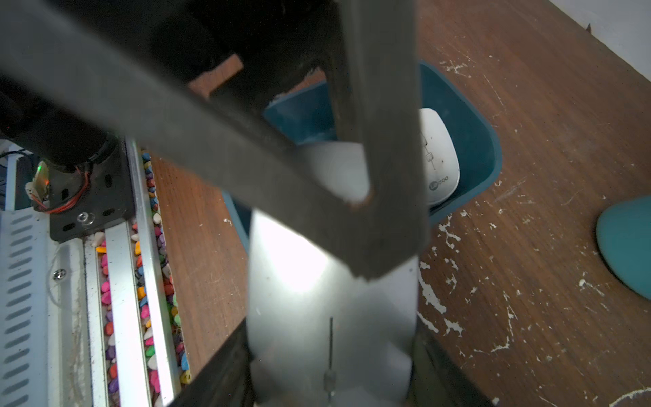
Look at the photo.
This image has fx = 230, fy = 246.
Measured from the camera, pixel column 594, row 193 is 27 cm away.
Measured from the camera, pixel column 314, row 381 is 7 cm away.
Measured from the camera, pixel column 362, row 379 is 7 cm away.
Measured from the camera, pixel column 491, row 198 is 26 cm away.
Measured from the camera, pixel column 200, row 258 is 23 cm away.
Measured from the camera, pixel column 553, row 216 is 26 cm away.
